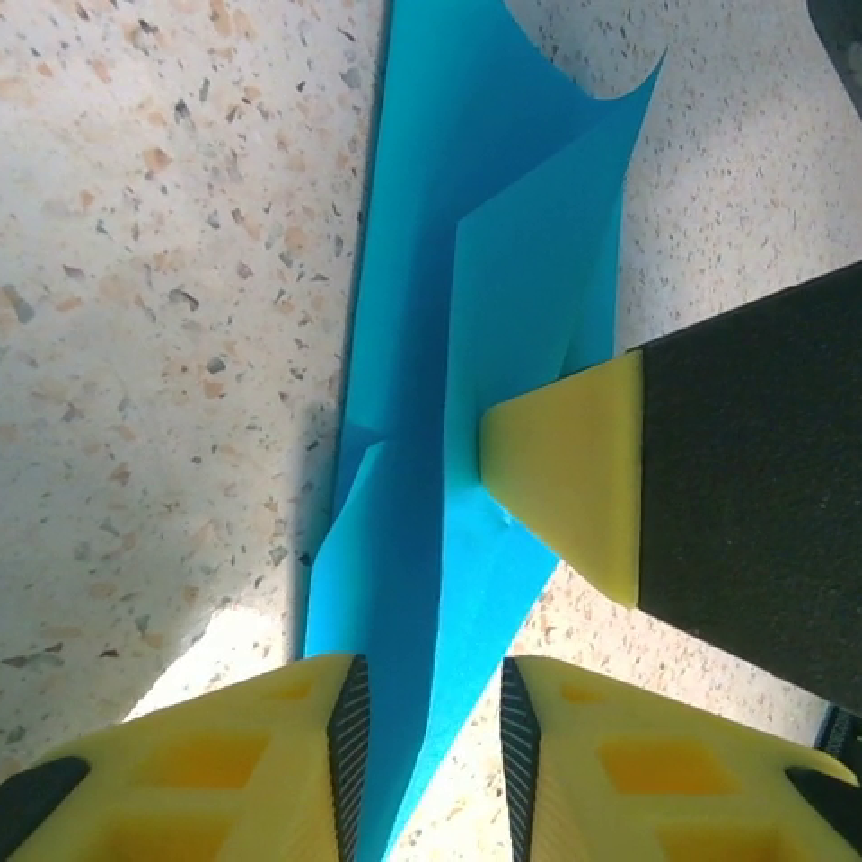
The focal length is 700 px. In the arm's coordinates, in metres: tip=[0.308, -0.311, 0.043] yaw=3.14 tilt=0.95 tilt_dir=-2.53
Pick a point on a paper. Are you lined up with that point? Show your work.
Paper: pixel (462, 270)
Where the gripper would land if lowered vertically: (289, 640)
Gap right in the image ≈ 0.034 m
Gap up in the image ≈ 0.065 m
Image right, in the arm's axes = (cos(yaw), sin(yaw)) = (cos(3.14), sin(3.14)) = (-1.000, 0.002)
Image up, in the arm's axes = (-sin(yaw), cos(yaw)) = (-0.002, -1.000)
Move = gap right * image right + gap up * image up = 0.034 * (-1.000, 0.002) + 0.065 * (-0.002, -1.000) = (-0.034, -0.065) m
Target = tip + move = (0.308, -0.311) + (-0.034, -0.065) = (0.274, -0.376) m
Length of the move = sqrt((-0.034)^2 + (-0.065)^2) = 0.073 m
Lined up (within 0.02 m)? 0.073 >= 0.02, so no
